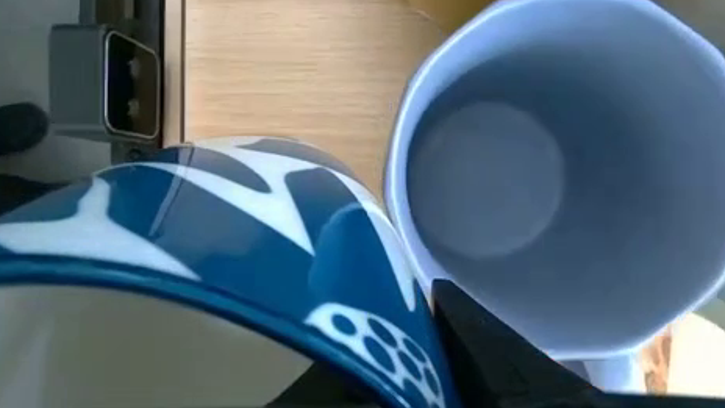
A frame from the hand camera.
Question: Distance of the spot at 586,336 relative to the blue-grey ceramic mug at 574,171 in cm? Roughly is fine. Spell it out. If something is missing from the image, reply null.
Answer: Nine centimetres

Question: Check if the blue-and-white patterned ceramic mug at 192,233 is closer to camera than the spot at 139,96. If something is missing from the image, reply null.
Answer: Yes

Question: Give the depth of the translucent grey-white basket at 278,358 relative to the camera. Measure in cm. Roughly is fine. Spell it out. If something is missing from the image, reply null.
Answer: null

